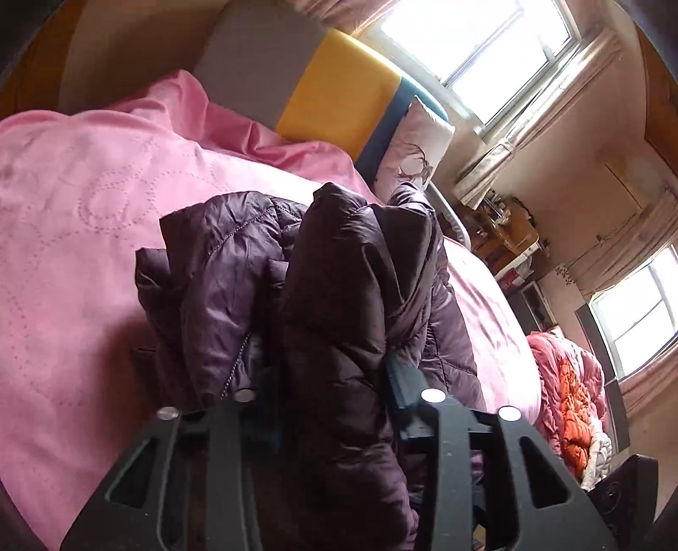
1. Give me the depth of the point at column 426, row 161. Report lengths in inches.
Depth: 40.9 inches.
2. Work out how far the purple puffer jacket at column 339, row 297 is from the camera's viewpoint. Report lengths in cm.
About 9.8 centimeters from the camera.
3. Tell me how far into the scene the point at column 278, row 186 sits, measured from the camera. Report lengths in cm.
It's about 37.8 centimeters away.
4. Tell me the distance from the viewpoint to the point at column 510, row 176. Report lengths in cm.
That's 185.5 centimeters.
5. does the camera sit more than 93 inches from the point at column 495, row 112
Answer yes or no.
no
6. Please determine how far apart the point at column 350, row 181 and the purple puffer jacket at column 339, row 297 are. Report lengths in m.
They're about 0.901 meters apart.
